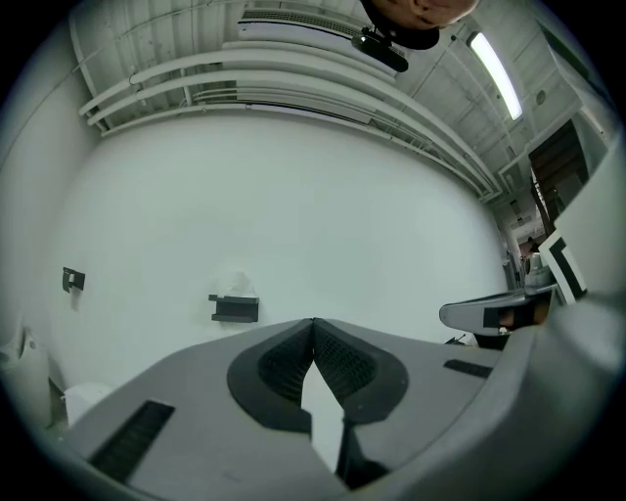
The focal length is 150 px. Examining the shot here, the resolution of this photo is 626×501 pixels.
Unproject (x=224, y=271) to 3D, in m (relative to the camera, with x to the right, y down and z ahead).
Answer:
(-0.362, 0.101, 0.566)

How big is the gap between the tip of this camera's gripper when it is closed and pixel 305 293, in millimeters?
529

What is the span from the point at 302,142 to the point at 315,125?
0.355 metres

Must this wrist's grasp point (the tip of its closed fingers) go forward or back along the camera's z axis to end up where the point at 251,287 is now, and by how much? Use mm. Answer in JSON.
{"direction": "forward", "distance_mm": 461}

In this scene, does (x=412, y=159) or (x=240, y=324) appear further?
(x=412, y=159)

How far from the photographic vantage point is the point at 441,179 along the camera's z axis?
145.4cm

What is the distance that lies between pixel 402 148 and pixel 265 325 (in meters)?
2.112

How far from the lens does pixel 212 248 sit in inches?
23.01

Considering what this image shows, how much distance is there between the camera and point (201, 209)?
62.6 centimetres

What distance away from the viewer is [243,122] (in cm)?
92.8

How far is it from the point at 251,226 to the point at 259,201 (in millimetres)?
151

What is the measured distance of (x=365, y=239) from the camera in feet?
2.580

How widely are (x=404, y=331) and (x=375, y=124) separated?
1911mm

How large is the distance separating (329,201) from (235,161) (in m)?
0.623

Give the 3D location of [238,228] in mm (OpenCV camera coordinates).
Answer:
(-335, -89, 642)

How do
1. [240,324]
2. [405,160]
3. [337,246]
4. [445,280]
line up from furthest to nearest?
[405,160] > [445,280] > [337,246] > [240,324]

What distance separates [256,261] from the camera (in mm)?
613

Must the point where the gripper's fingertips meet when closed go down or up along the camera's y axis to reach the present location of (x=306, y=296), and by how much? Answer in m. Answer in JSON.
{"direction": "down", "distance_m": 0.158}

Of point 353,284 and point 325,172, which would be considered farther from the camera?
point 325,172

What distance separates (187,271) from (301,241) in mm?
535

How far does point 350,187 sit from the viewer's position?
2.966ft

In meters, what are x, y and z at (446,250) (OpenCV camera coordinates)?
(1.128, 0.028, 0.968)

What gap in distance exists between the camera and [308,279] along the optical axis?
641mm

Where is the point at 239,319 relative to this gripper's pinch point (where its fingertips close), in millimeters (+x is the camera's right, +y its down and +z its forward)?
(-256, 198, 346)

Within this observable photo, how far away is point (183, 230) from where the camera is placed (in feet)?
1.875

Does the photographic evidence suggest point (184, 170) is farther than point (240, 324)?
Yes

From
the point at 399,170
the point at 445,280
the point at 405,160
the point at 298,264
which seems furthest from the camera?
the point at 405,160
